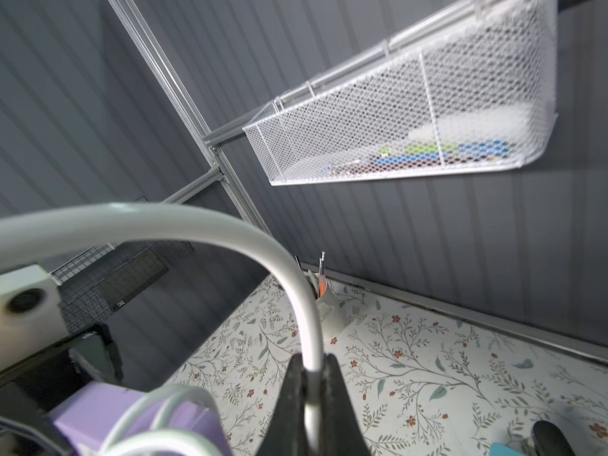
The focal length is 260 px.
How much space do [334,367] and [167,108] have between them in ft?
2.856

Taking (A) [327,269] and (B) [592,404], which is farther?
(A) [327,269]

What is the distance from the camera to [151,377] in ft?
2.557

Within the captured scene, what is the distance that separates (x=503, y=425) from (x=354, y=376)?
233 mm

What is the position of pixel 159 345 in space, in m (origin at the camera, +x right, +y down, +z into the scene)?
(-0.423, 0.325, 0.786)

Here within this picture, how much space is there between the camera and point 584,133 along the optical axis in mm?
246

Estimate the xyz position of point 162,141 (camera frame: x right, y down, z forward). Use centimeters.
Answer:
(-40.7, -23.4, 76.1)

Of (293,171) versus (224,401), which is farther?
(224,401)

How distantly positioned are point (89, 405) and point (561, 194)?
487 mm

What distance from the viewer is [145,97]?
0.727 meters

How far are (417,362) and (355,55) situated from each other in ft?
1.596

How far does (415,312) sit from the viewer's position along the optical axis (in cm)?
53.3

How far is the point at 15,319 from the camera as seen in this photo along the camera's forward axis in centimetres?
19.4

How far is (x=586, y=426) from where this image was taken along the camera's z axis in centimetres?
30.2

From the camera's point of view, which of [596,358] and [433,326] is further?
[433,326]

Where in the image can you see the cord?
[200, 220]

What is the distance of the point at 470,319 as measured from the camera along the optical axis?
46.6cm

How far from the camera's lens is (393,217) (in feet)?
1.638
